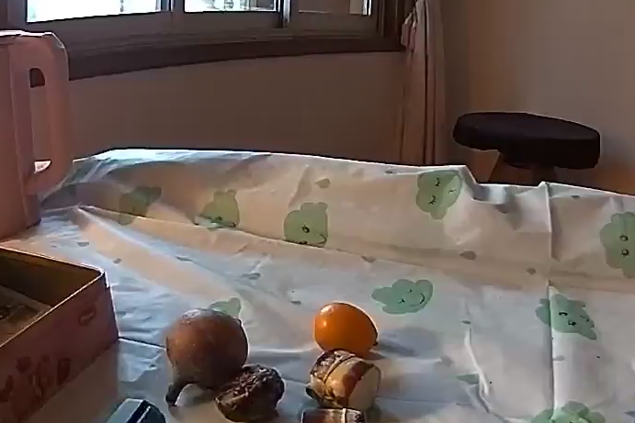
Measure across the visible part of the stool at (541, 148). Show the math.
True span ≈ 55.3 cm
Endpoints: (458, 143), (599, 153)
Span in the image = sqrt((599 - 458)^2 + (153 - 143)^2) = 141 px
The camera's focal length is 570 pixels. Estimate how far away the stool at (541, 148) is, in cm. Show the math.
Distance from the camera = focal length * true span / span in the image = 570 * 55.3 / 141 = 223.6 cm
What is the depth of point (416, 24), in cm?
234.8
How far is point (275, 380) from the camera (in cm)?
28.2
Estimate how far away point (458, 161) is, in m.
2.66
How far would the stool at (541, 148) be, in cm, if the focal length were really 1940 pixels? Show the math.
Distance from the camera = focal length * true span / span in the image = 1940 * 55.3 / 141 = 760.9 cm
